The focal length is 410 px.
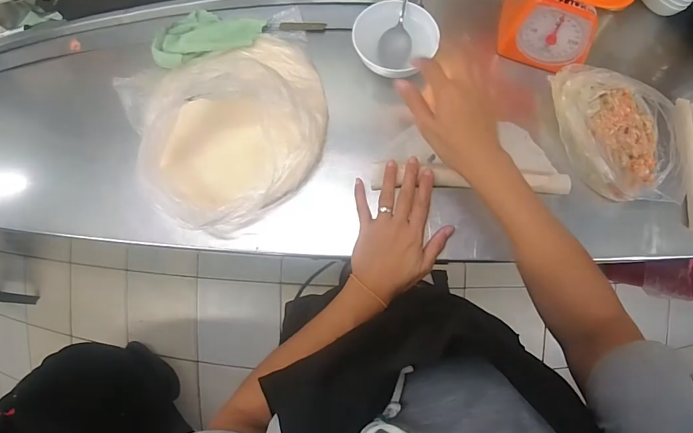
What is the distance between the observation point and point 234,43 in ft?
1.655

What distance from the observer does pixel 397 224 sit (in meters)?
0.451

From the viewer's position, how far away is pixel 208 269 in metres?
1.361

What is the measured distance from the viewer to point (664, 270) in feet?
2.736

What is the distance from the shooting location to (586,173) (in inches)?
17.89

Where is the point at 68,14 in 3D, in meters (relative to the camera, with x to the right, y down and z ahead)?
(-0.509, -0.358, 0.542)

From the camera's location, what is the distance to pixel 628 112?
0.426 meters

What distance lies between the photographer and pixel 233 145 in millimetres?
493

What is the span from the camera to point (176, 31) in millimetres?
495

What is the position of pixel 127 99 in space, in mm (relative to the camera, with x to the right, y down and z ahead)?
(-301, -156, 481)

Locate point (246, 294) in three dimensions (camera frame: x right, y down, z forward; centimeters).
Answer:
(-34.4, 26.8, 135.4)

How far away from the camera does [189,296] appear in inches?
54.14

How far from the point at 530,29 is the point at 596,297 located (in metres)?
0.344
